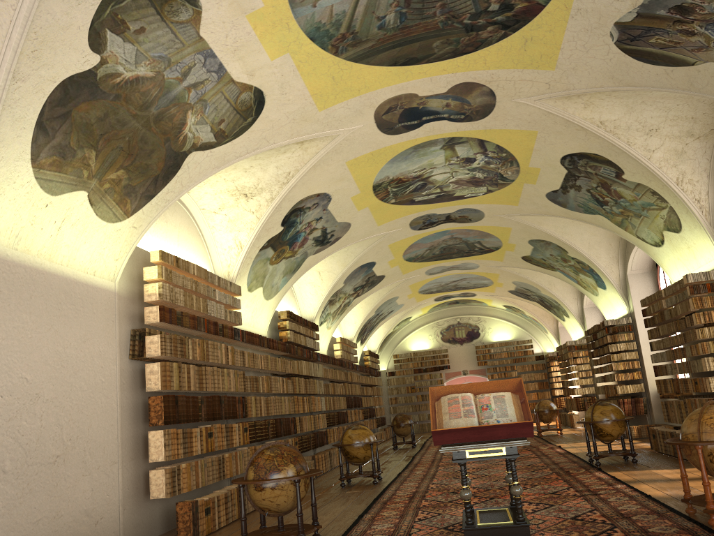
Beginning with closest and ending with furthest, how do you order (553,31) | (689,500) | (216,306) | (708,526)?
1. (708,526)
2. (689,500)
3. (553,31)
4. (216,306)

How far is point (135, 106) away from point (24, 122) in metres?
1.63

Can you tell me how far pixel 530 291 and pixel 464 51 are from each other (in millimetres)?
21257

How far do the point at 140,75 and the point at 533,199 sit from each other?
12.3 meters

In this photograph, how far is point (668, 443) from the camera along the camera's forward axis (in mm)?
7899

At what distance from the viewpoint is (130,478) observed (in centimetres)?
997

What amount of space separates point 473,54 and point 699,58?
3.42 m

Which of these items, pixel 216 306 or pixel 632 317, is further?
pixel 632 317

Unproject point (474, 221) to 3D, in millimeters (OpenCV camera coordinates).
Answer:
(3895, -1947, 20495)

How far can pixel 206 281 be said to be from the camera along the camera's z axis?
41.1ft

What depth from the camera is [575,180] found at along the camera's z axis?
15306 millimetres

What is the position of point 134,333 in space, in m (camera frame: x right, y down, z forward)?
(-3.83, 0.92, 10.63)

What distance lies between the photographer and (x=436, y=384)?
37.5 m

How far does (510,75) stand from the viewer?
11.2 m

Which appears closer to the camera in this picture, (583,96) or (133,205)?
(133,205)

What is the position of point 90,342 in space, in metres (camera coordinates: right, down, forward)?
(-3.97, 0.92, 9.23)

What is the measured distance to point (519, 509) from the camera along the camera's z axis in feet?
25.2

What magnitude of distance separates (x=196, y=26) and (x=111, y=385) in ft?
17.9

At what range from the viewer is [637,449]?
16.5 metres

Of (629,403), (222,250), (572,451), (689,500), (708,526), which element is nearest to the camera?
(708,526)

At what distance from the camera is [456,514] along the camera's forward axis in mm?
9699

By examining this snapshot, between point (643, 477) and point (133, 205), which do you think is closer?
point (133, 205)

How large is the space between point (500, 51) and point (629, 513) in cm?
742
